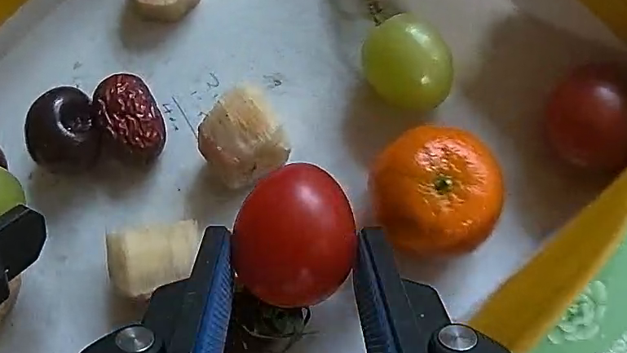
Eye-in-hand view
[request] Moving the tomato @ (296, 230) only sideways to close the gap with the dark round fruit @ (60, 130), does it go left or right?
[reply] left
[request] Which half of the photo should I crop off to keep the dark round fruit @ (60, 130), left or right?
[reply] right
